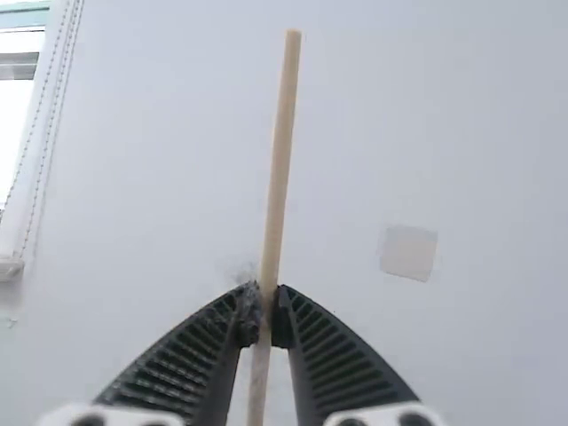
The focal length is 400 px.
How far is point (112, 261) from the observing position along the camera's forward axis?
1.771 ft

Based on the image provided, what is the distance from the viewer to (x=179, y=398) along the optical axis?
8.2 cm

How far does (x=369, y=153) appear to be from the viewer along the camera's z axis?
48.3 centimetres

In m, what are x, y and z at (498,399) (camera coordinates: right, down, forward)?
(0.221, 0.191, 0.409)

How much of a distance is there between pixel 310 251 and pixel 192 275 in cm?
15.2

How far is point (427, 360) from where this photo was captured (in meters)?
0.434

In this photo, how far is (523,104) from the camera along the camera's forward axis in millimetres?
441

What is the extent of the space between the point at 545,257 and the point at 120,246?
1.640ft

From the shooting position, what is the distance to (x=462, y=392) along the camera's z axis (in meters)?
0.421

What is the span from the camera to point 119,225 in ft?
1.777

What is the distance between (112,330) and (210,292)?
149 mm

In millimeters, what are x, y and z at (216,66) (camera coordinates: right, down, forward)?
(-86, -194, 541)

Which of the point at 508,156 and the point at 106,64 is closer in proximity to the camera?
the point at 508,156

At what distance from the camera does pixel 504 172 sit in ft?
1.431

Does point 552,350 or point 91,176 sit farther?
point 91,176

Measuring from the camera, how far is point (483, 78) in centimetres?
46.1

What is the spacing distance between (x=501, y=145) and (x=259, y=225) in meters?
0.288

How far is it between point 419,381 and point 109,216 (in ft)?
1.422

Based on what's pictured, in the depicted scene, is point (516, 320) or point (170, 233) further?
point (170, 233)

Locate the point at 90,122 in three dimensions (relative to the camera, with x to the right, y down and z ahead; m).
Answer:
(-0.265, -0.123, 0.566)

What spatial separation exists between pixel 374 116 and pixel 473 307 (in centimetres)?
24.1
